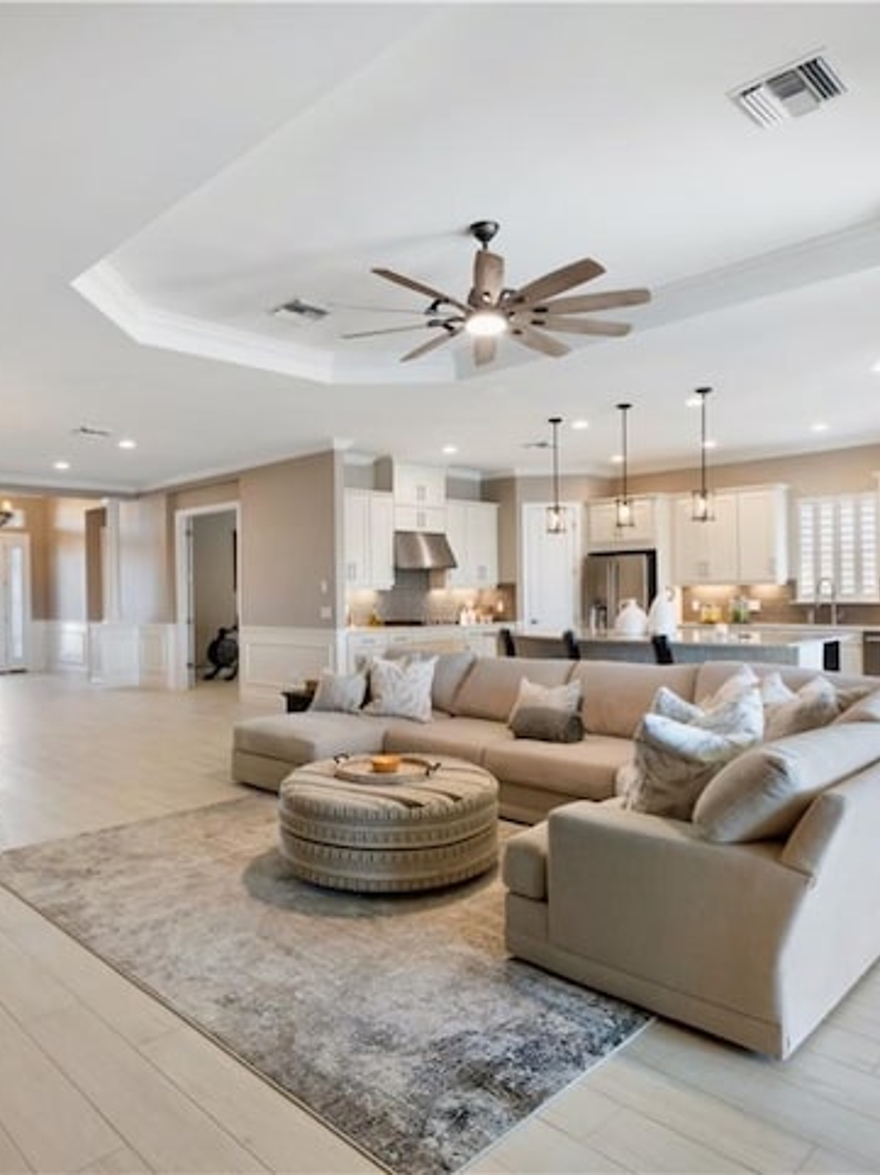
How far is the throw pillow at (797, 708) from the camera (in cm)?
316.2
